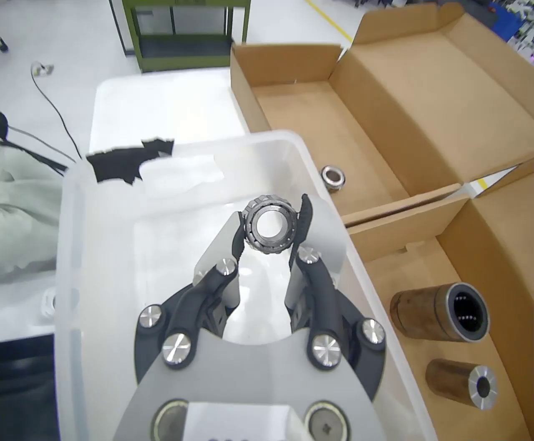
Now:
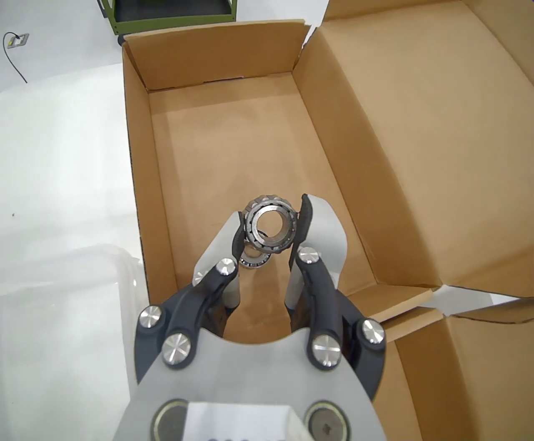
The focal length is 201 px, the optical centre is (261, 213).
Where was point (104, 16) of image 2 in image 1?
[127, 53]
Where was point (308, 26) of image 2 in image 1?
[342, 49]
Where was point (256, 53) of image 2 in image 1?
[308, 64]
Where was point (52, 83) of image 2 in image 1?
[153, 78]
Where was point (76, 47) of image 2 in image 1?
[99, 79]
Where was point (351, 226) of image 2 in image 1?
[390, 171]
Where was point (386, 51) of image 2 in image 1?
[395, 61]
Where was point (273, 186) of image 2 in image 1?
[332, 146]
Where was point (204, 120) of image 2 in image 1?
[276, 105]
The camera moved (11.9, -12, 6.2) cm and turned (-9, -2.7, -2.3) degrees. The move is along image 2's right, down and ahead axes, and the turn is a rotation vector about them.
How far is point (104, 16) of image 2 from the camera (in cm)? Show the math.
Same point in image 1: (127, 53)
Lens distortion: too large to triangulate
Estimated depth ≈ 110.2 cm
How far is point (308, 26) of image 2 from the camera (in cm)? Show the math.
Same point in image 1: (342, 49)
Lens distortion: too large to triangulate
Estimated depth ≈ 22.5 cm
